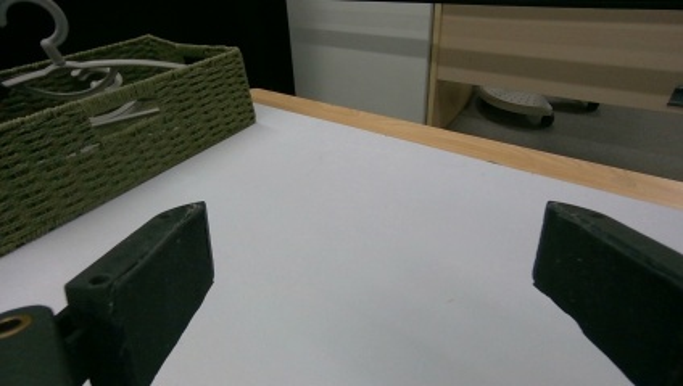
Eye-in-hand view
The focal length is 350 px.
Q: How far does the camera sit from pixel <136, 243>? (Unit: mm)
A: 69mm.
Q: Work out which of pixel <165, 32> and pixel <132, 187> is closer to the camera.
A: Pixel <132, 187>.
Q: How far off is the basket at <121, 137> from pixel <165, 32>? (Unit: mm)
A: 1035mm.
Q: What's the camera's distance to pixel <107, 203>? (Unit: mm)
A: 420mm.
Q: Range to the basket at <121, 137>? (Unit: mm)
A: 417mm.
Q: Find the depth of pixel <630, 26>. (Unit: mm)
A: 1050mm.
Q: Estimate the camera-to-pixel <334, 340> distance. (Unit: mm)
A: 258mm.
